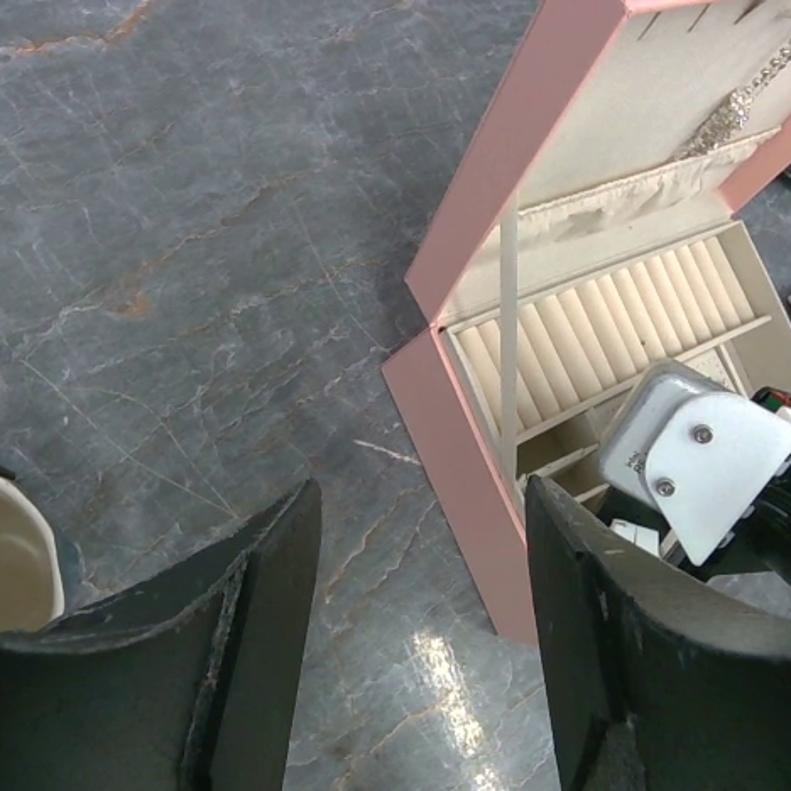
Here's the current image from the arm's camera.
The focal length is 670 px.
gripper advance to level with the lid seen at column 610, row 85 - 15.9 centimetres
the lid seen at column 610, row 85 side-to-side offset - 6.8 centimetres to the right
